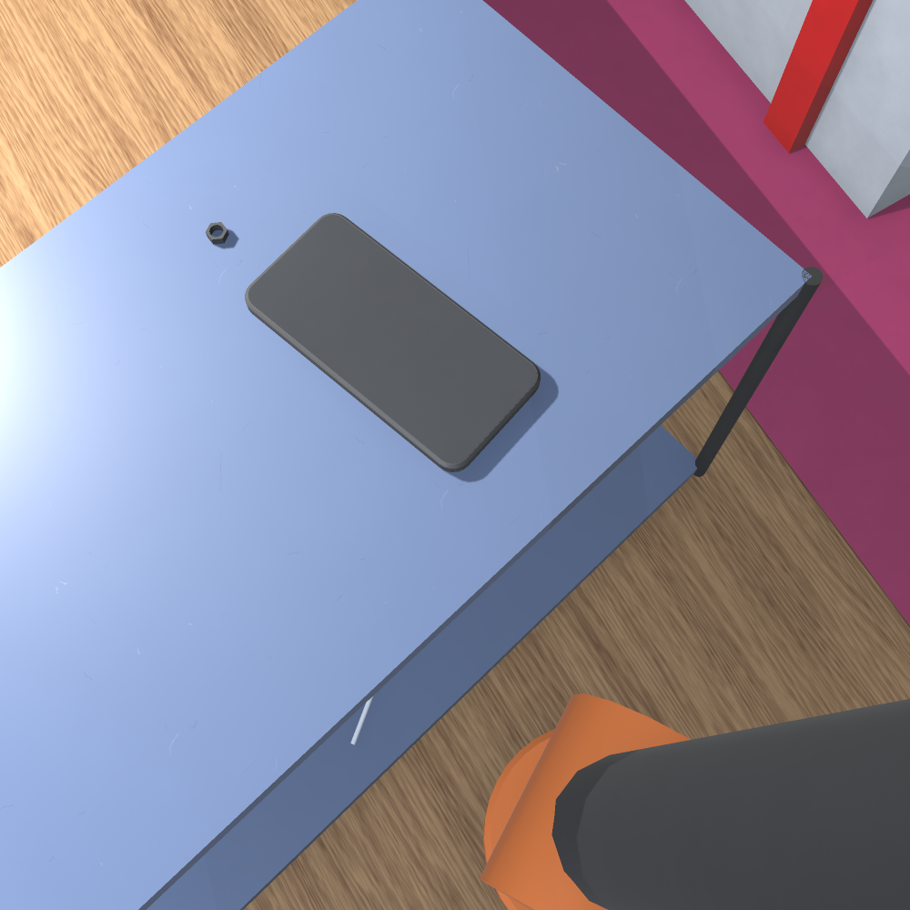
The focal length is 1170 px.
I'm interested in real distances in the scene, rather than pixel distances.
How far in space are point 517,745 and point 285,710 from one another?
316 millimetres

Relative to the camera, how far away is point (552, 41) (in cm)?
185.0

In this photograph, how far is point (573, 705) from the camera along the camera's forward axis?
68.1 cm

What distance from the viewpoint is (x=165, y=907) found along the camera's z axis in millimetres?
744

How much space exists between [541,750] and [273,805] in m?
0.179

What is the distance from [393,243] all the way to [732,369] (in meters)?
1.144

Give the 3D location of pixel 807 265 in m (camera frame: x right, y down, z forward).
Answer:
(0.516, -0.278, 1.712)

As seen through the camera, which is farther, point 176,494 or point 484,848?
point 484,848

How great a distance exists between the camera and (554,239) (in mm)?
592

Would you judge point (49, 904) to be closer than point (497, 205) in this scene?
Yes

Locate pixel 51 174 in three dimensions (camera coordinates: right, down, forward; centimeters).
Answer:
(-32.7, -22.8, 94.8)

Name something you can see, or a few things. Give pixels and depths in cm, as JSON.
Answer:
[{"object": "nut", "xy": [215, 227], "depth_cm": 59.2}]

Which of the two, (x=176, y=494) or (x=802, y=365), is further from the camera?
(x=802, y=365)

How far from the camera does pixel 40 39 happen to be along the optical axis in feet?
3.261

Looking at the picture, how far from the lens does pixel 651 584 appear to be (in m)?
0.831

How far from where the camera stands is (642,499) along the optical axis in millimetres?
837

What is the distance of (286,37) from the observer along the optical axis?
994mm

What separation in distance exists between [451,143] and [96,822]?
0.371 metres
